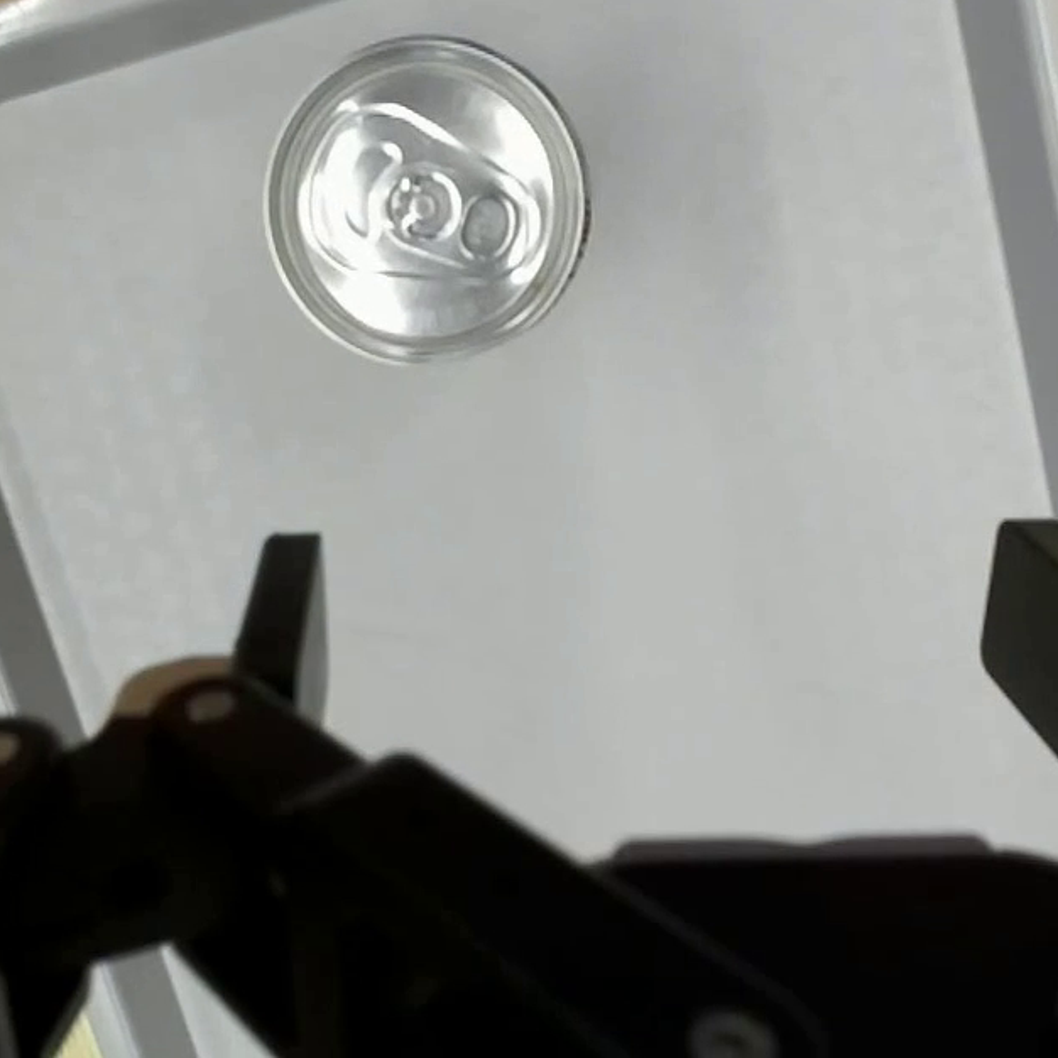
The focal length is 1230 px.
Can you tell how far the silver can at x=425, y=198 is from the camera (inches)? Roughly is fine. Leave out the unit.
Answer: 8
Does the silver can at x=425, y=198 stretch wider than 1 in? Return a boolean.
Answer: True
